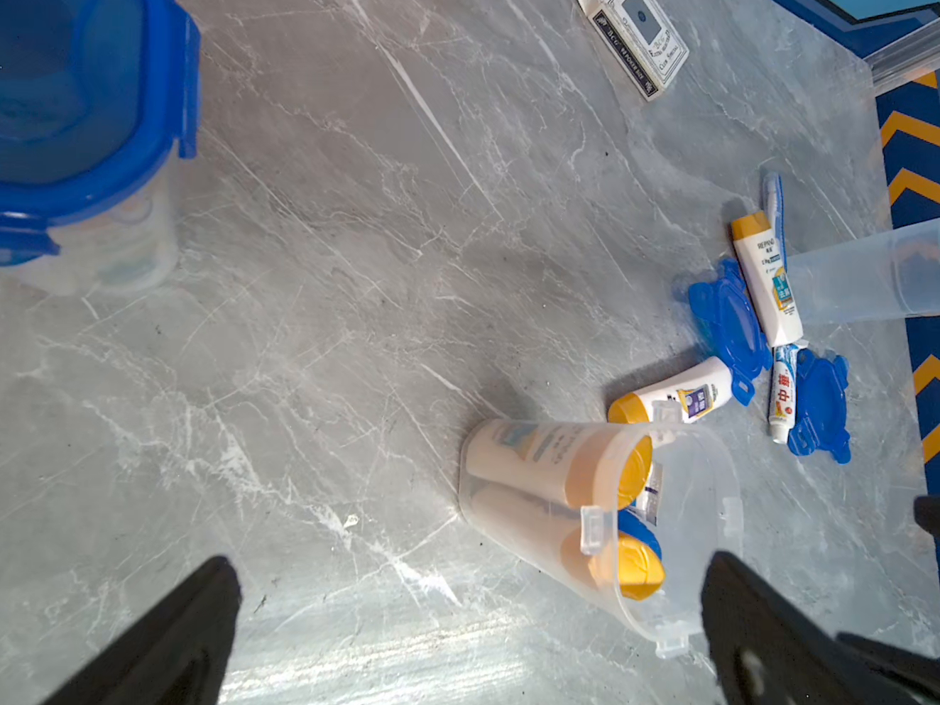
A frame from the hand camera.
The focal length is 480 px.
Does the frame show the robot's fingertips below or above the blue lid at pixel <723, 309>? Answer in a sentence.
The robot's fingertips appear below the blue lid at pixel <723, 309> in the frame.
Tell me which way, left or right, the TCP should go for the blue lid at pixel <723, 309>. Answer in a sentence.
Relative to my fingers, the blue lid at pixel <723, 309> is on my right.
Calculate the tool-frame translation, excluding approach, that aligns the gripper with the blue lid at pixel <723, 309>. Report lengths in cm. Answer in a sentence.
The alignment correction needed for the blue lid at pixel <723, 309> in the gripper frame is 22.1 cm to the right and 10.2 cm down.
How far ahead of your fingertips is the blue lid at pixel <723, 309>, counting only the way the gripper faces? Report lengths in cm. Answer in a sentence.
The fingertips would come level with the blue lid at pixel <723, 309> after a forward move of 31.4 cm.
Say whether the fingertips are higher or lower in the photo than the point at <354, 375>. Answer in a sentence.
The fingertips are lower in the photo.
